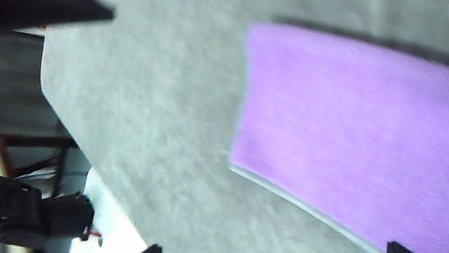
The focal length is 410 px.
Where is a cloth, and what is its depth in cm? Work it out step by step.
Position in the image: (423, 155)
Edge pixels: (352, 239), (416, 57)
Apparent size = sqrt((416 - 352)^2 + (239 - 57)^2) = 193 px
Actual size ≈ 12.1 cm
Depth = focal length * actual size / apparent size = 410 * 12.1 / 193 = 25.7 cm
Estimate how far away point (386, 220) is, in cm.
25.6
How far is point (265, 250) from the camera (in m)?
0.34
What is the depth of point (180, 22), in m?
0.45
